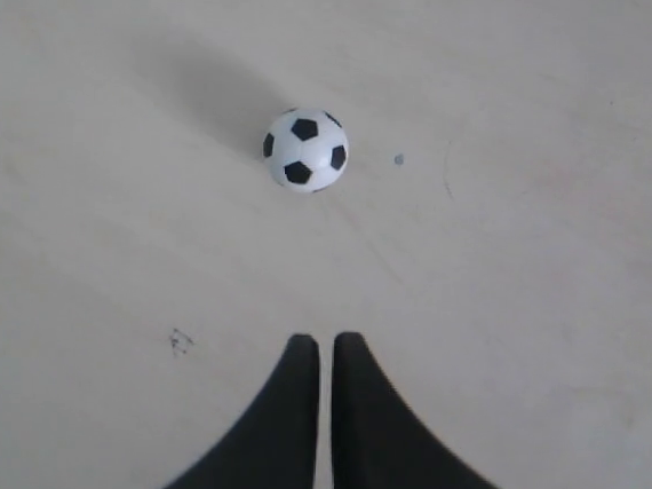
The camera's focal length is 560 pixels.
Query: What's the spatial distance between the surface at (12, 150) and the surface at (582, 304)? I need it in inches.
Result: The surface at (12, 150) and the surface at (582, 304) are 10.4 inches apart.
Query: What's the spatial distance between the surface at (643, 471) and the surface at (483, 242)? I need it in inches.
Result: The surface at (643, 471) and the surface at (483, 242) are 4.2 inches apart.
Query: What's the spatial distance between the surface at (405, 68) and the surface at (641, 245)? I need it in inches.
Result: The surface at (405, 68) and the surface at (641, 245) are 4.9 inches apart.
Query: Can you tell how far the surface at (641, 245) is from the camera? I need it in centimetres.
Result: Seen from the camera, the surface at (641, 245) lies at a depth of 23.2 centimetres.
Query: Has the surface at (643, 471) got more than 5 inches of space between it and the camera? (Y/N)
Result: Y
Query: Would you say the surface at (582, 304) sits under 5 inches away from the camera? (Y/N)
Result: N
